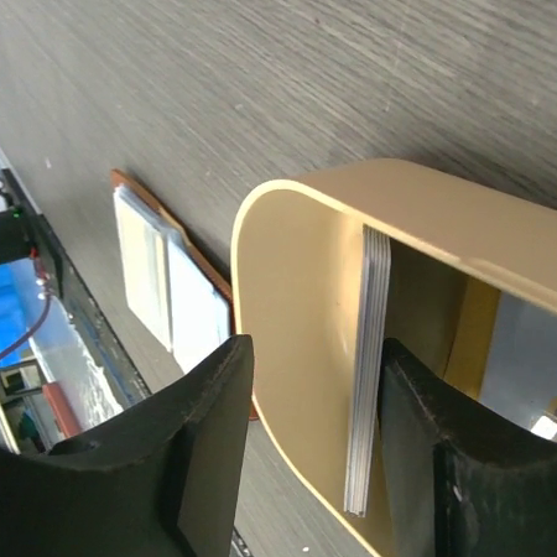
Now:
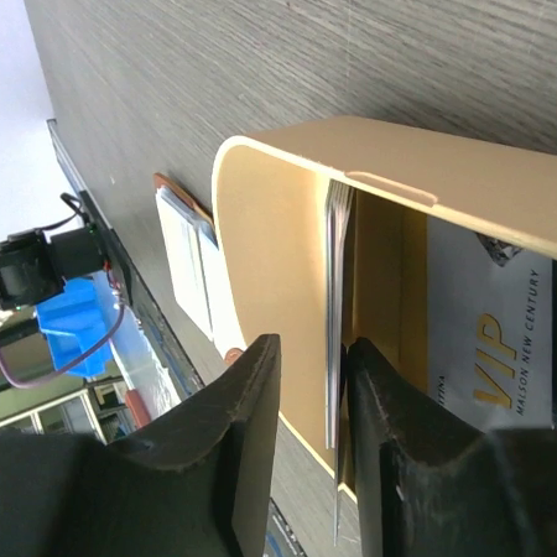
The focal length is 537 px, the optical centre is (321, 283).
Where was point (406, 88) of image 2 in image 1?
[463, 137]
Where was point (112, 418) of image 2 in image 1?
[16, 403]
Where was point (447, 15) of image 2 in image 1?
[530, 72]
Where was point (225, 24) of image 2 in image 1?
[227, 26]
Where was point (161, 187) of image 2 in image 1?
[120, 185]
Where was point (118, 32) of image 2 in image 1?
[73, 8]
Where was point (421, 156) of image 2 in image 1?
[518, 234]
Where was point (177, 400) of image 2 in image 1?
[113, 401]
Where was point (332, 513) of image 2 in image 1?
[300, 535]
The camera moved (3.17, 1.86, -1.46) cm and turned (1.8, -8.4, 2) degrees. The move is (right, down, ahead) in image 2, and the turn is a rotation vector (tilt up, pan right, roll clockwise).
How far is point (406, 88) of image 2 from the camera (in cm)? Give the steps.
Match in image 1: (463, 137)
Lens distortion: small
With the camera's turn undone = (463, 137) rotated by (-1.8, 8.4, -2) degrees = (544, 142)
Disparity in x = 544 - 406 = 138 px
Pixels from centre = 544 - 321 = 223 px
Depth = (focal length × move right - pixels from centre × move ahead) / disparity = (537 × 3.17 - 223 × (-1.46)) / 138 = (1702.29 - (-325.58)) / 138 = 2027.87 / 138 = 14.7 cm
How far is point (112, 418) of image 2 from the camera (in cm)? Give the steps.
Match in image 1: (16, 403)
Lens distortion: small
With the camera's turn undone = (16, 403) rotated by (-1.8, 8.4, -2) degrees = (115, 421)
Disparity in x = 115 - 112 = 3 px, too small to triangulate
Depth by eye ≈ 435.6 cm
